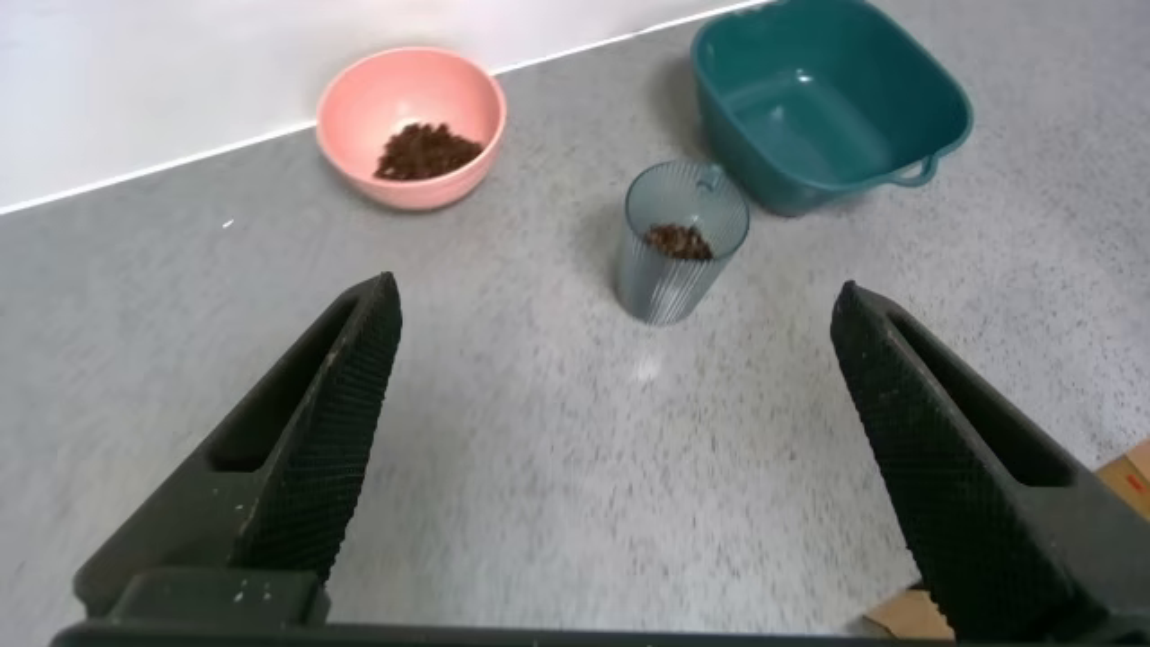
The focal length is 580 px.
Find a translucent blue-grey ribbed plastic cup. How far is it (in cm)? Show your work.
Pixel: (680, 194)
Opposite edges: (674, 323), (693, 162)
Size in pixels = √((693 − 674)² + (323 − 162)²) = 162 px
Actual size ≈ 12.1 cm
Depth = focal length × actual size ÷ size in pixels = 580 × 12.1 ÷ 162 = 43.3 cm
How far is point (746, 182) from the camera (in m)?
0.502
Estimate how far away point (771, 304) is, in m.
0.480
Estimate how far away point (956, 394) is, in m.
0.090
